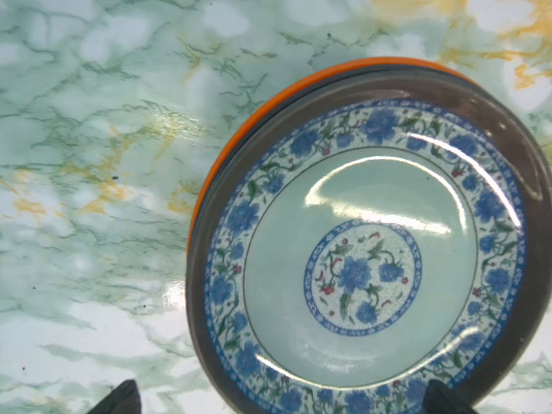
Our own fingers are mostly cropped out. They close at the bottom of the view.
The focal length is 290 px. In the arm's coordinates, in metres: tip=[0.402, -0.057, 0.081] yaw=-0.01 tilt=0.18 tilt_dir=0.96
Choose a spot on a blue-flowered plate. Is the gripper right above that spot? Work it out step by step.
Blue-flowered plate: at (364, 275)
Going straight down, the gripper lands at: (267, 327)
Error right in the image ≈ 0.043 m
Error up in the image ≈ 0.020 m
Image right, in the arm's axes = (cos(yaw), sin(yaw)) = (cos(-0.01), sin(-0.01)) = (1.000, -0.010)
Image up, in the arm's axes = (-sin(yaw), cos(yaw)) = (0.010, 1.000)
Move = error right × image right + error up × image up = 0.043 × (1.000, -0.010) + 0.020 × (0.010, 1.000) = (0.043, 0.020) m
Goal = tip + move = (0.402, -0.057) + (0.043, 0.020) = (0.445, -0.037) m
Length of the move = √(0.043² + 0.020²) = 0.047 m
Lined up (within 0.02 m)? 0.047 ≥ 0.02, so no
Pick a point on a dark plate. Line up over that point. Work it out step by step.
Dark plate: at (537, 203)
Going straight down, the gripper lands at: (267, 327)
Error right in the image ≈ 0.108 m
Error up in the image ≈ 0.050 m
Image right, in the arm's axes = (cos(yaw), sin(yaw)) = (cos(-0.01), sin(-0.01)) = (1.000, -0.010)
Image up, in the arm's axes = (-sin(yaw), cos(yaw)) = (0.010, 1.000)
Move = error right × image right + error up × image up = 0.108 × (1.000, -0.010) + 0.050 × (0.010, 1.000) = (0.108, 0.049) m
Goal = tip + move = (0.402, -0.057) + (0.108, 0.049) = (0.510, -0.008) m
Length of the move = √(0.108² + 0.049²) = 0.119 m
Lined up before moving (within 0.02 m)? 0.119 ≥ 0.02, so no
